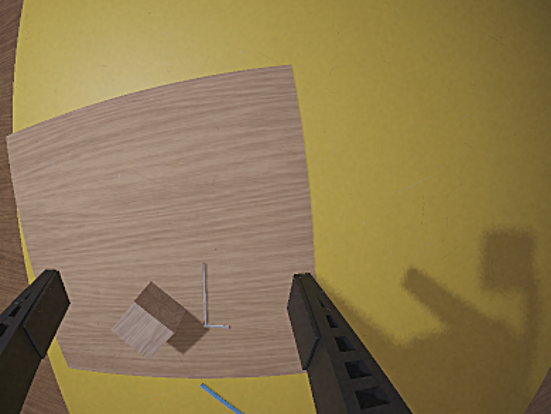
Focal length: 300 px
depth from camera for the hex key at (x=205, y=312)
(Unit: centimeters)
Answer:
The hex key at (x=205, y=312) sits about 26.2 centimeters away.
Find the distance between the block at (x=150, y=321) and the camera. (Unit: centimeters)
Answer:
21.8 centimeters or so.
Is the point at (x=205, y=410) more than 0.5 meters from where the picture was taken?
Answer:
No.
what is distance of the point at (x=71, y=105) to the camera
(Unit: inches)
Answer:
Close to 8.8 inches.
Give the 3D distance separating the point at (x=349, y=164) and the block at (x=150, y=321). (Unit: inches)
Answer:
My estimate is 8.3 inches.
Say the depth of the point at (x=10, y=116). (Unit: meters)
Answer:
The depth is 0.806 meters.
